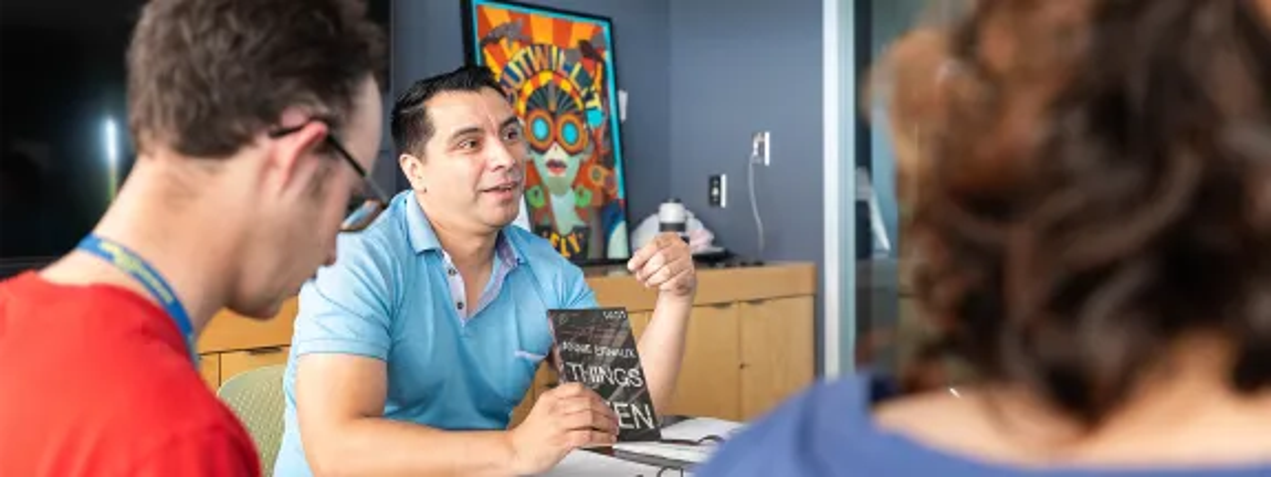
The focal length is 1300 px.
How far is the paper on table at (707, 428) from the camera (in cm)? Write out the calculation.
Opposite edges: (662, 428), (740, 428)
Actual span ≈ 12.7 cm
Apparent span = 740 - 662 = 78 px
Distance = focal length * actual span / apparent span = 1300 * 12.7 / 78 = 211.7 cm
